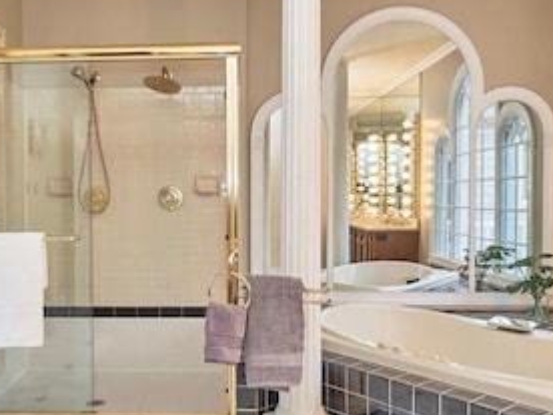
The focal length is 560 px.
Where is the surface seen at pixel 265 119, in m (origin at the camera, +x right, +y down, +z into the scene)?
(-0.09, -0.57, 3.68)

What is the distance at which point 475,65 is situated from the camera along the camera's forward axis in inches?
149

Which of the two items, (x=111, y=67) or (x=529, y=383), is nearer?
(x=529, y=383)

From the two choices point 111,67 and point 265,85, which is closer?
point 111,67

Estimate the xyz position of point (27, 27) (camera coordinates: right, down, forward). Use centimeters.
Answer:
(-165, -118, 352)

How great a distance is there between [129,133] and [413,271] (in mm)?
1948

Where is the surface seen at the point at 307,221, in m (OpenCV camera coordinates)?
(0.11, 0.06, 2.31)

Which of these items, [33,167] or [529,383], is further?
[33,167]

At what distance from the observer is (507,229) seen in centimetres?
376

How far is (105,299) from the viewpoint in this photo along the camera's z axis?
3.23 meters

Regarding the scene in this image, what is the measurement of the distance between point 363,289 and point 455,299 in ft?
1.85

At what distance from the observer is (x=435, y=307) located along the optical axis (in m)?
3.59

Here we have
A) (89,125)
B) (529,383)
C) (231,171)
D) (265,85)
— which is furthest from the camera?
(265,85)

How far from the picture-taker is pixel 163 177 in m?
3.28

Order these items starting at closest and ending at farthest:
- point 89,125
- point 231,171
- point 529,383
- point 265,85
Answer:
1. point 529,383
2. point 231,171
3. point 89,125
4. point 265,85

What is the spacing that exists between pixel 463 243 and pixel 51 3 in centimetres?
307

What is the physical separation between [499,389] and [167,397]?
153 centimetres

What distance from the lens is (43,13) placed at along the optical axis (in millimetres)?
3537

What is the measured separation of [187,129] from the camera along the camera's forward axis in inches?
128

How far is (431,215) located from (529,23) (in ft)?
4.45

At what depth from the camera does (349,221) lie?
3597 millimetres

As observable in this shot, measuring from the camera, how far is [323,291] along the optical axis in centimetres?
238

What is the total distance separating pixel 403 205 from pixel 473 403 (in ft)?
5.60
